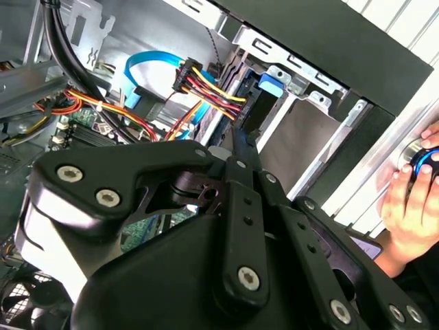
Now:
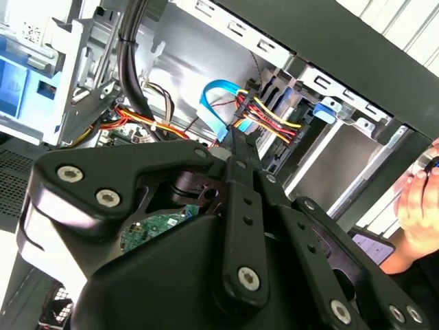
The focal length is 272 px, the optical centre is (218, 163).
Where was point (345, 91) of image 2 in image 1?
[290, 57]
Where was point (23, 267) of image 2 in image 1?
out of view
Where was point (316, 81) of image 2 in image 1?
[255, 45]
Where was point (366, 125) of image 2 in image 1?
[321, 100]
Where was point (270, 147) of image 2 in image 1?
[217, 126]
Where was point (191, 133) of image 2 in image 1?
[158, 122]
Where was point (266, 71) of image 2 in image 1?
[231, 52]
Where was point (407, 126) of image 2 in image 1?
[365, 100]
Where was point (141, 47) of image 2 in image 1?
[89, 22]
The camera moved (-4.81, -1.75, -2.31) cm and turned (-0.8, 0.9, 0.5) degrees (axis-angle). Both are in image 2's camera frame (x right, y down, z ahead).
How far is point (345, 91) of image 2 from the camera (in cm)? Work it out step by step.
Same point in image 1: (290, 57)
Lens distortion: small
With the camera's turn undone = (290, 57) rotated by (0.8, -0.9, -0.5) degrees = (285, 52)
Shift in x = 285 - 345 = -60 px
Pixels from centre = 285 - 218 = 67 px
Depth = (focal length × move right - pixels from centre × move ahead) / shift = (272 × (-4.81) - 67 × (-2.31)) / (-60) = (-1308.32 - (-154.77)) / (-60) = -1153.55 / (-60) = 19.2 cm
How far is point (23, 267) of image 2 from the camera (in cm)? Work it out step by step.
Same point in image 1: out of view, so can't triangulate
Estimated depth ≈ 30.6 cm
